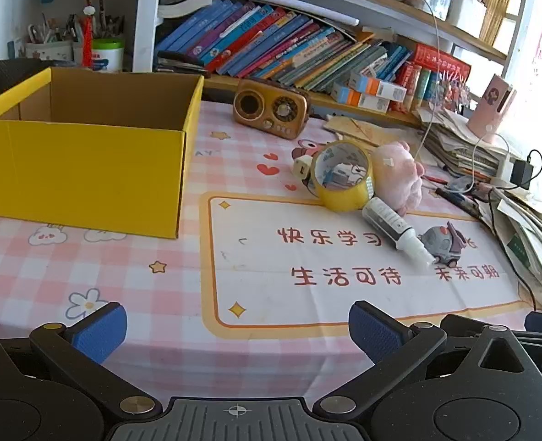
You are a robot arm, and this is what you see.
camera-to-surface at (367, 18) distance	81.5 cm
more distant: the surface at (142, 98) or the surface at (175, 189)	the surface at (142, 98)
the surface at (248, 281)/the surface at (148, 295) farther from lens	the surface at (248, 281)
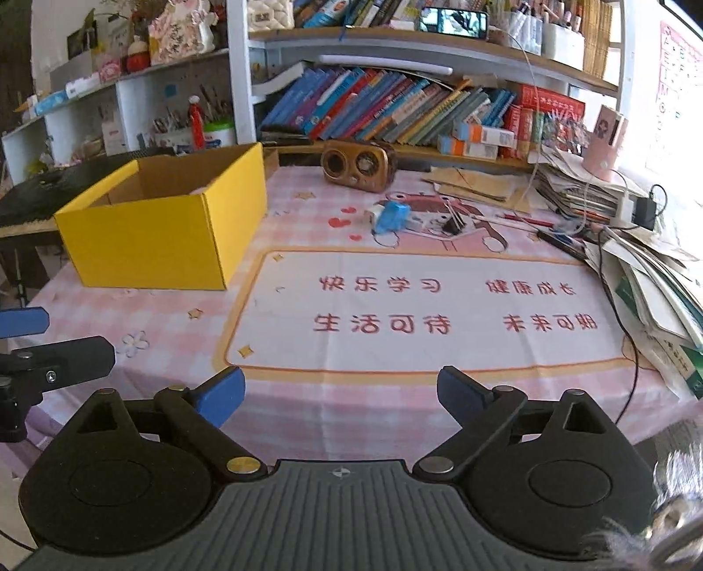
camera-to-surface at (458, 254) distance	42.4 cm
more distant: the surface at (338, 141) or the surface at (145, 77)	the surface at (145, 77)
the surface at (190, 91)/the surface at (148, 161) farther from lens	the surface at (190, 91)
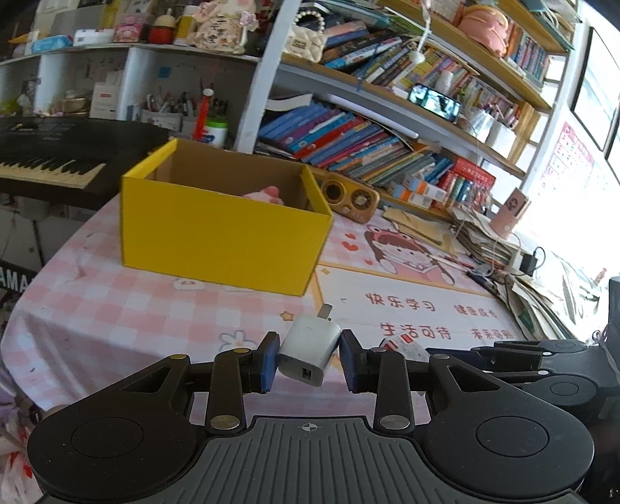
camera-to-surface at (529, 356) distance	15.8 cm
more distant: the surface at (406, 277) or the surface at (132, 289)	the surface at (406, 277)
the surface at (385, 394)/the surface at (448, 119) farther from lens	the surface at (448, 119)
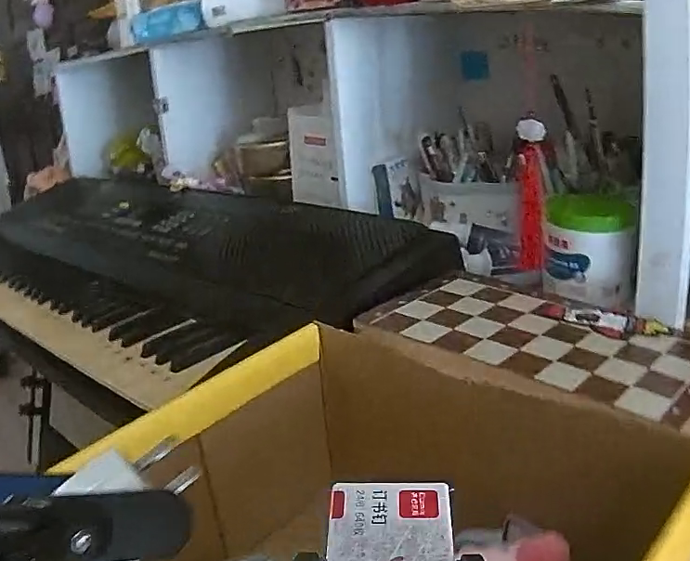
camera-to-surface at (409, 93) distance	89.1 cm
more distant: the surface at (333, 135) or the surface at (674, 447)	the surface at (333, 135)
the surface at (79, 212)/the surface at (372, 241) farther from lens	the surface at (79, 212)
